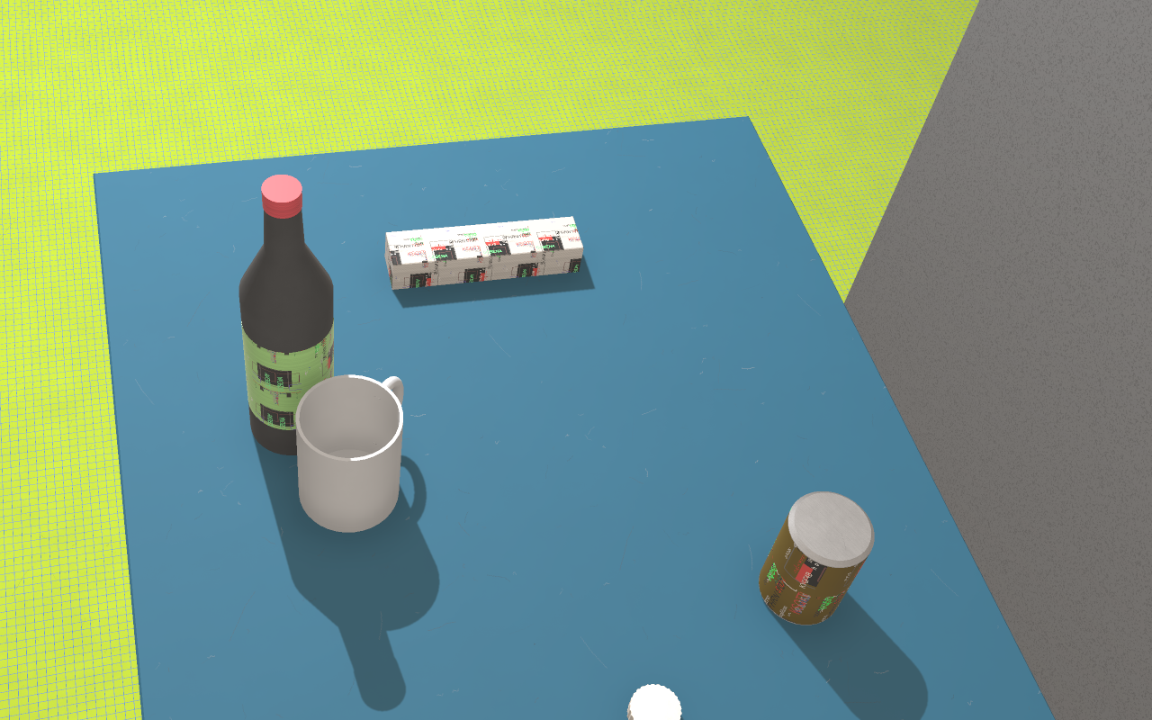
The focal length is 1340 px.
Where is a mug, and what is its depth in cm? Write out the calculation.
Pixel: (350, 432)
Edge pixels: (347, 532), (350, 375)
Size in the image = sqrt((350 - 347)^2 + (532 - 375)^2) = 157 px
Real size: about 13.8 cm
Distance = focal length * real size / size in the image = 1340 * 13.8 / 157 = 117.8 cm
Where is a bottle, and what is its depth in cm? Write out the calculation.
Pixel: (284, 319)
Edge pixels: (240, 315), (333, 315)
Size in the image = 333 - 240 = 93 px
Real size: about 7.4 cm
Distance = focal length * real size / size in the image = 1340 * 7.4 / 93 = 106.6 cm
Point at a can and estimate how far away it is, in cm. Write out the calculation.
Pixel: (815, 557)
Edge pixels: (776, 539), (854, 577)
Size in the image = sqrt((854 - 776)^2 + (577 - 539)^2) = 87 px
Real size: about 7.1 cm
Distance = focal length * real size / size in the image = 1340 * 7.1 / 87 = 109.4 cm
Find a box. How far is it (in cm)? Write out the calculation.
Pixel: (482, 252)
Edge pixels: (386, 261), (582, 242)
Size in the image = sqrt((582 - 386)^2 + (261 - 242)^2) = 197 px
Real size: about 20.1 cm
Distance = focal length * real size / size in the image = 1340 * 20.1 / 197 = 136.7 cm
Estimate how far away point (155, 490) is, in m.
1.18
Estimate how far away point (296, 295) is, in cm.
106.8
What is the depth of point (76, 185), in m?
2.20
